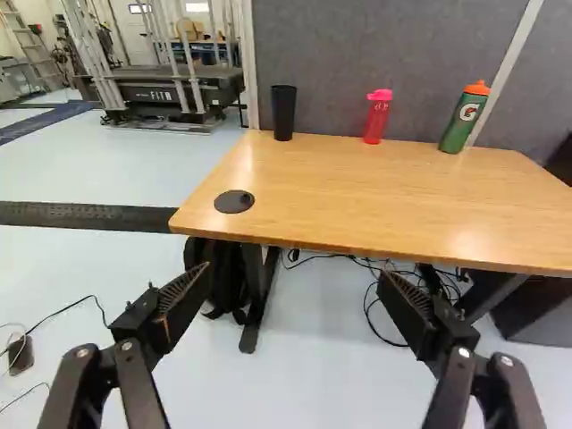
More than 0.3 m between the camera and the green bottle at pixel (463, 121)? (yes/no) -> yes
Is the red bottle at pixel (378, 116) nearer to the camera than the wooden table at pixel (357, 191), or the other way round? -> That would be the wooden table.
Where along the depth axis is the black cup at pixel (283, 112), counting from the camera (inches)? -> Looks like 28 in.
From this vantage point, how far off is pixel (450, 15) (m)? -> Looks like 0.60 m.
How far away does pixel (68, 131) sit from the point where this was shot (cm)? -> About 274 cm.
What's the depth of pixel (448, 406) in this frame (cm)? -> Roughly 8 cm.
